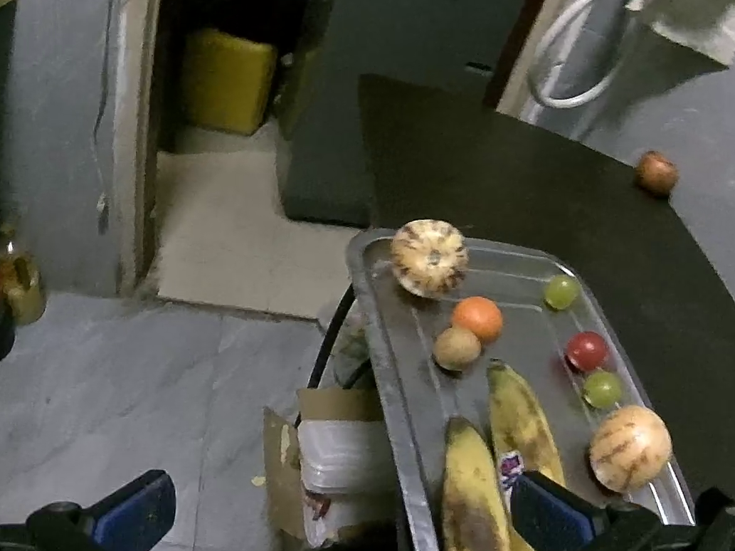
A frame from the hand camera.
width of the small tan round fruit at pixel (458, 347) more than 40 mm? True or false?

False.

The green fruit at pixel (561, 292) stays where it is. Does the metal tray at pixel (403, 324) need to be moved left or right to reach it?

Right.

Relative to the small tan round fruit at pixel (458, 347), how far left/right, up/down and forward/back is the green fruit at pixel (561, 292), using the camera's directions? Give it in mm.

Right 100 mm; up 42 mm; forward 76 mm.

